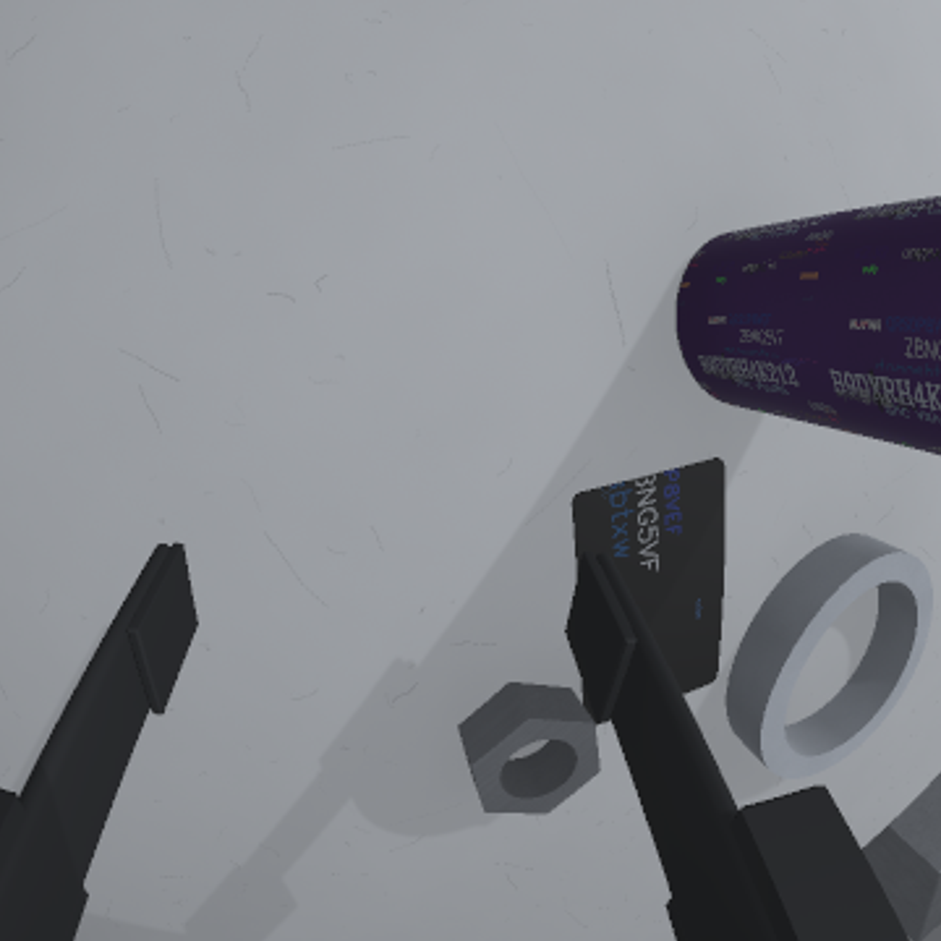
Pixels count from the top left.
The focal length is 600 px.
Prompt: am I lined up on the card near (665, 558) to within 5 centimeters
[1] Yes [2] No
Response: 2

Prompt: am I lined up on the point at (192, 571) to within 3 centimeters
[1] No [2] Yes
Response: 1

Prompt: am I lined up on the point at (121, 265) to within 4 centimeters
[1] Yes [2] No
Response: 2

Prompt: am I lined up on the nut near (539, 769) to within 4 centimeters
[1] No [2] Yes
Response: 1

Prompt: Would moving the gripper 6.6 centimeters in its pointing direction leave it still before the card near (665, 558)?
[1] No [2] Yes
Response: 1

